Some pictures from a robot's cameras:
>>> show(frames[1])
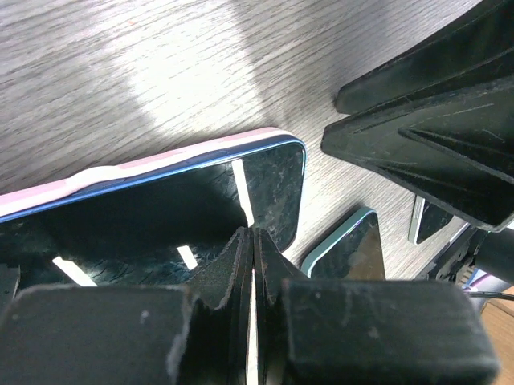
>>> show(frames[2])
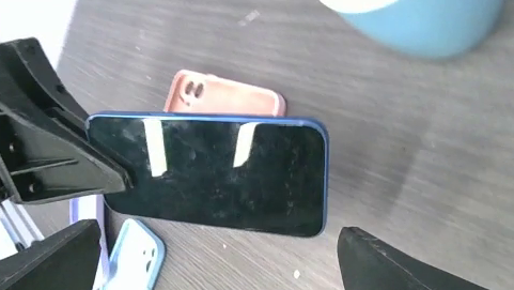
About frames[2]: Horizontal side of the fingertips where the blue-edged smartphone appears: left
